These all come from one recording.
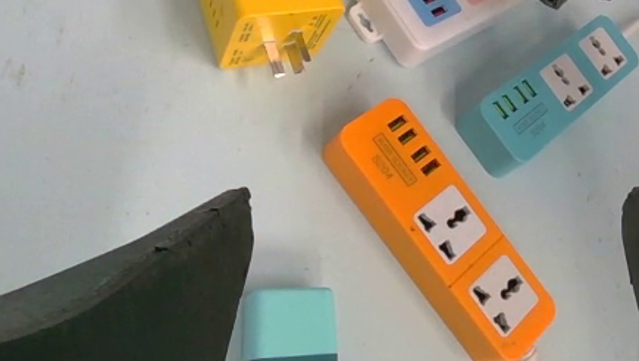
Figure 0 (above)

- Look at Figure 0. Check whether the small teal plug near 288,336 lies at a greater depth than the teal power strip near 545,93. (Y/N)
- N.
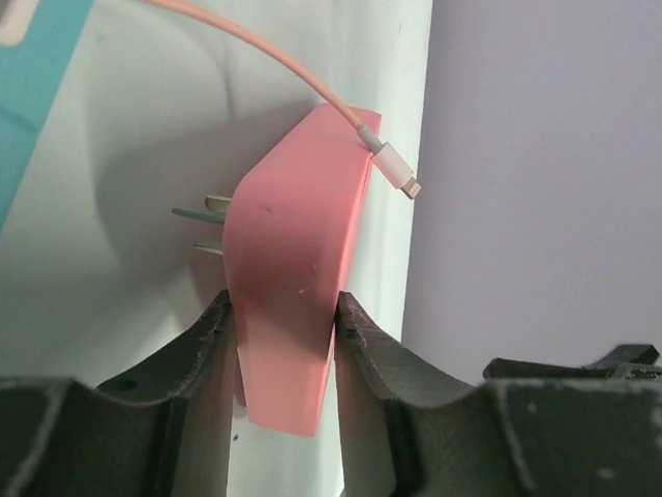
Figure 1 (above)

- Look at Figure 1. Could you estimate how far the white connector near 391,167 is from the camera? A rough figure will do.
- Around 6in.
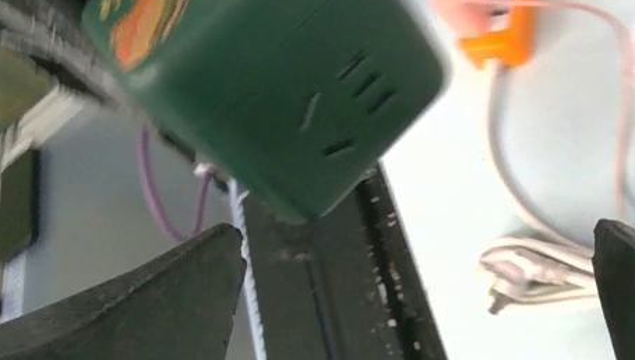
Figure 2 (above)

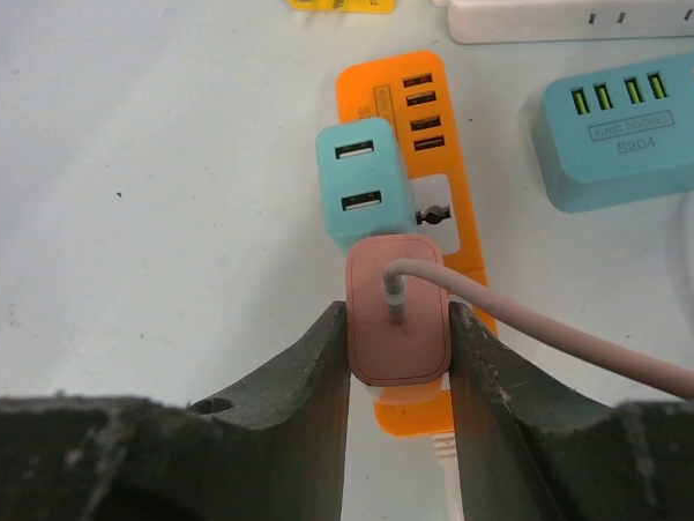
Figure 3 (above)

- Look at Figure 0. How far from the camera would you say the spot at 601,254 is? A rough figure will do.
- Around 16in.
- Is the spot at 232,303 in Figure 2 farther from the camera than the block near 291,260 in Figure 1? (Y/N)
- Y.
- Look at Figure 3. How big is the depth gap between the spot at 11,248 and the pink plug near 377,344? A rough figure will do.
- Around 6in.
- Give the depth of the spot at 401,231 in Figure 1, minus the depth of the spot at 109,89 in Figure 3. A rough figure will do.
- 6in.
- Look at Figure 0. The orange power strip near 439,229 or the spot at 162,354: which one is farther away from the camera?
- The orange power strip near 439,229.
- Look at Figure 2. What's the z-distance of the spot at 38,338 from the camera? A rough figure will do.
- Around 3in.
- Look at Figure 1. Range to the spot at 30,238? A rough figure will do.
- Around 4in.
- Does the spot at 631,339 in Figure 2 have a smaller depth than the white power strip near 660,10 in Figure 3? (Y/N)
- Y.
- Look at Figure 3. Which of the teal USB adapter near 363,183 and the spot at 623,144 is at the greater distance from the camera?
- The spot at 623,144.
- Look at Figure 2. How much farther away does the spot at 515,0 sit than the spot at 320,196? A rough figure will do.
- Around 11in.
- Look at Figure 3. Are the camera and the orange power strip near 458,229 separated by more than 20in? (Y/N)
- N.
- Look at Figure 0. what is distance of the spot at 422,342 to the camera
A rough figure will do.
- Around 14in.
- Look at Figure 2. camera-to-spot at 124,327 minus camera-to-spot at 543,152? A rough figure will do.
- Around -12in.
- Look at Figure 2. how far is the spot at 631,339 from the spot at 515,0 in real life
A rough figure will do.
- Around 14in.
